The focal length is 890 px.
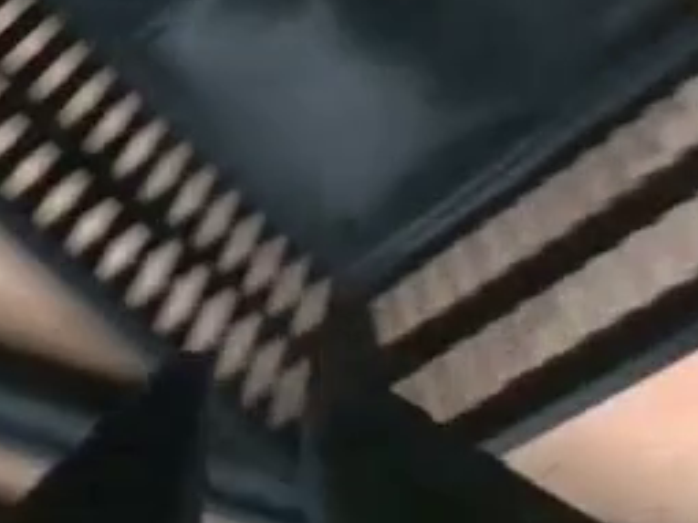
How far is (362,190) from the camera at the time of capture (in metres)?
0.190

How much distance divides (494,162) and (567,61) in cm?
2.4

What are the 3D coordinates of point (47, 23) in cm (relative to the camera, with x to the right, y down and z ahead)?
(-6.1, -4.8, 17.1)

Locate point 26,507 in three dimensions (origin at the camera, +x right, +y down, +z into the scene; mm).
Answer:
(-24, 19, 64)

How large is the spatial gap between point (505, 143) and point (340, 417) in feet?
0.340

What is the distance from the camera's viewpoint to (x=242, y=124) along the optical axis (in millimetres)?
181

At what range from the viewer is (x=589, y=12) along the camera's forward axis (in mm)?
171

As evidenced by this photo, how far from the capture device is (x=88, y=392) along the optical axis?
211mm

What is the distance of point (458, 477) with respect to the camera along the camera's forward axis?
0.075 metres

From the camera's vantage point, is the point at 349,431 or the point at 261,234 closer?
the point at 349,431

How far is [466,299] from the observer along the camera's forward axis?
204 millimetres

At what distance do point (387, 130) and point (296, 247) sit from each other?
0.112ft

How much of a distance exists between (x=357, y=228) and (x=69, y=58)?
71 millimetres

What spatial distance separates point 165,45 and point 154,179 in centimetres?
3.1

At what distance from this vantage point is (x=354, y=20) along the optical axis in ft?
0.559

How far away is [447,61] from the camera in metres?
0.176

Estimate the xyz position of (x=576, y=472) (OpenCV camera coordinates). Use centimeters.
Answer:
(5.3, 5.1, 23.0)

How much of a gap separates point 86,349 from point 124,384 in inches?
0.52

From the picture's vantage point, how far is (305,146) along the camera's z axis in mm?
184
